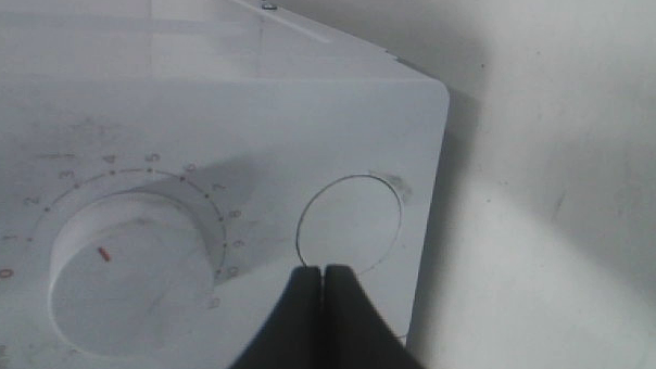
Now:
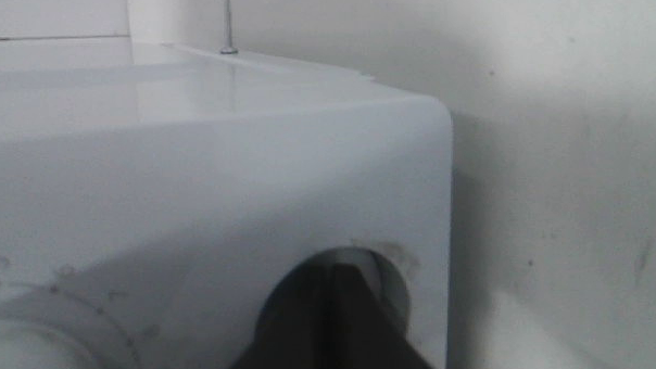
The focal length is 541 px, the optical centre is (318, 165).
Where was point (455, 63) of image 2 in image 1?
[457, 52]
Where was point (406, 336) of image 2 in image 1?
[396, 243]
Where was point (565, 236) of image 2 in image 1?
[514, 185]
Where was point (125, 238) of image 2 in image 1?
[228, 151]
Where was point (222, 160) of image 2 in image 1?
[293, 107]
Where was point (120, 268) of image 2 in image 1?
[222, 170]
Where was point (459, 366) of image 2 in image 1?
[428, 274]
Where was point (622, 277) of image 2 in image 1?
[544, 214]
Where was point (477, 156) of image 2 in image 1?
[463, 123]
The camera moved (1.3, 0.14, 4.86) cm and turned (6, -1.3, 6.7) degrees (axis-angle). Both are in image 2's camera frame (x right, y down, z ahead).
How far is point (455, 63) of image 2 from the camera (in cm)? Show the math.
Match in image 1: (457, 52)
Lens distortion: small
With the camera's turn undone = (457, 52) rotated by (-6, 1.3, -6.7) degrees = (457, 94)
Shift in y = 94 − 63 = 31 px
Pixels from centre = 94 − 165 = -71 px
Depth = (focal length × move down − pixels from centre × move ahead) ÷ shift = (541 × 0.14 − (-71) × 4.86) ÷ 31 = (75.74 − (-345.06)) ÷ 31 = 420.8 ÷ 31 = 13.6 cm
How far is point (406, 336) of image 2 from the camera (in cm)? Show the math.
Match in image 1: (396, 243)
Lens distortion: small
With the camera's turn undone = (396, 243) rotated by (-6, 1.3, -6.7) degrees = (422, 292)
Shift in y = 292 − 336 = -44 px
Pixels from centre = 292 − 165 = 127 px
Depth = (focal length × move down − pixels from centre × move ahead) ÷ shift = (541 × 0.14 − 127 × 4.86) ÷ (-44) = (75.74 − 617.22) ÷ (-44) = -541.48 ÷ (-44) = 12.3 cm
